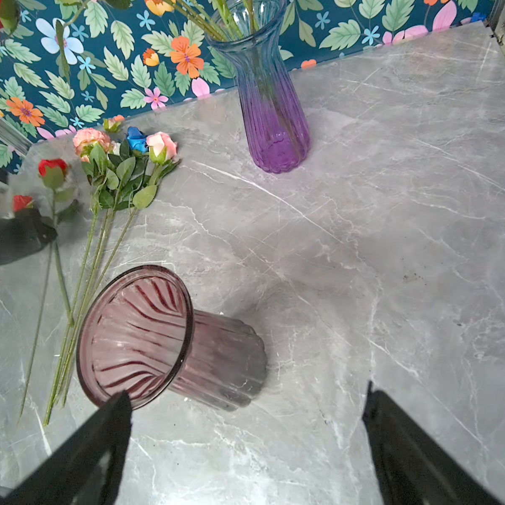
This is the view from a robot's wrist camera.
From the camera's viewpoint, does the mauve vase at pixel (153, 344) sit closer or farther than the purple vase at pixel (276, 128)? Return JSON.
=> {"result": "closer"}
The mauve vase at pixel (153, 344) remains still. In the picture, must the purple vase at pixel (276, 128) travel down or up to get to it? Return JSON.
=> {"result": "down"}
If the robot picked up the mauve vase at pixel (153, 344), which horizontal direction would it need to carry it to reach the purple vase at pixel (276, 128)? Return JSON.
=> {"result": "right"}
